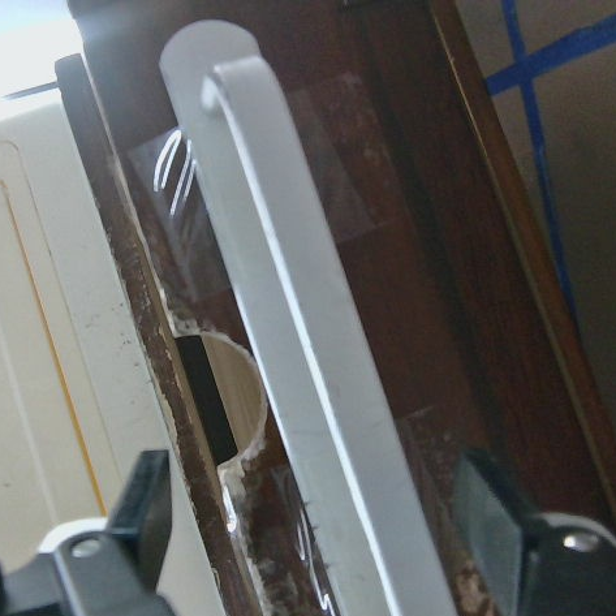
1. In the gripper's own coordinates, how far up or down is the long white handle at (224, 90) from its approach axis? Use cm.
9.2 up
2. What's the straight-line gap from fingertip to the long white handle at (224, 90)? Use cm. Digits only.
9.5
